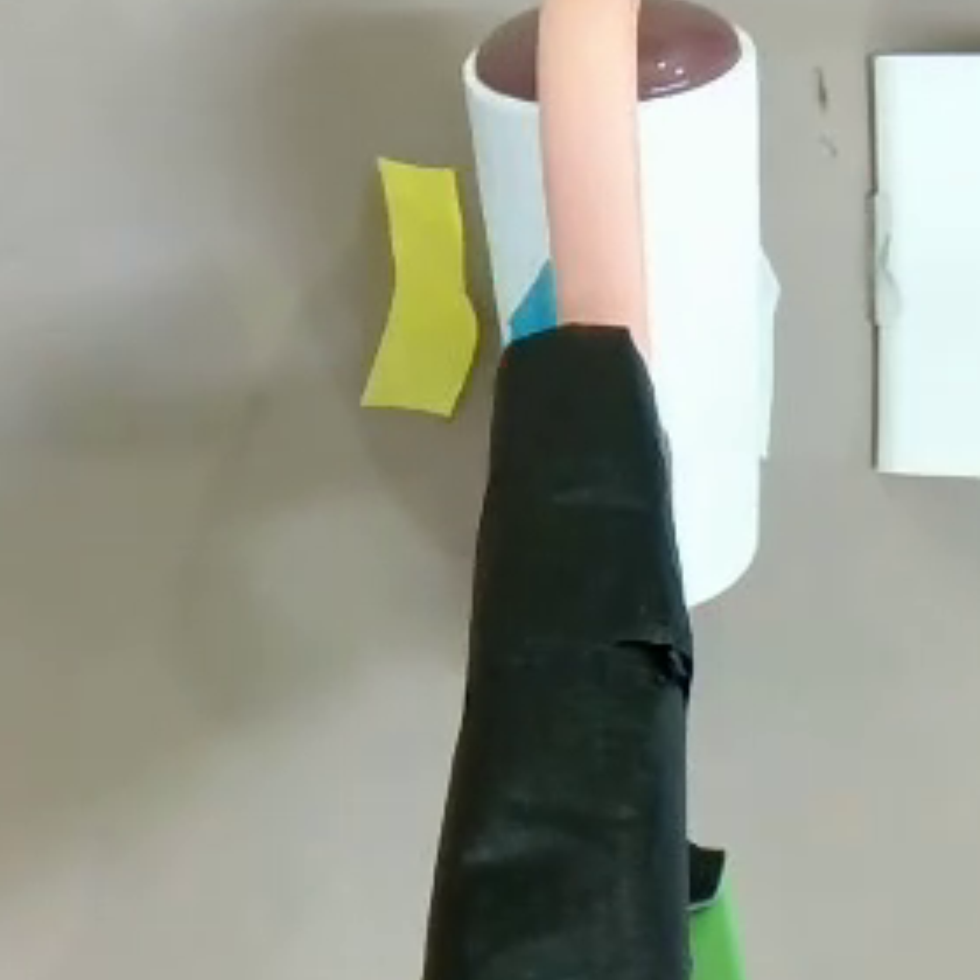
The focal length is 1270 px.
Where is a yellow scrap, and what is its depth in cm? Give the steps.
Pixel: (421, 288)
Endpoints: (418, 409), (436, 169)
Size in the image = √((436 - 418)² + (409 - 169)²) = 241 px
Real size ≈ 4.6 cm
Depth = focal length · real size / size in the image = 1270 · 4.6 / 241 = 24.2 cm
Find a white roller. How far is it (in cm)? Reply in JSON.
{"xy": [701, 264], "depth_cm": 18.1}
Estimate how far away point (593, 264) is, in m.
0.16
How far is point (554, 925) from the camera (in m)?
0.10
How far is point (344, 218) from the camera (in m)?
0.23
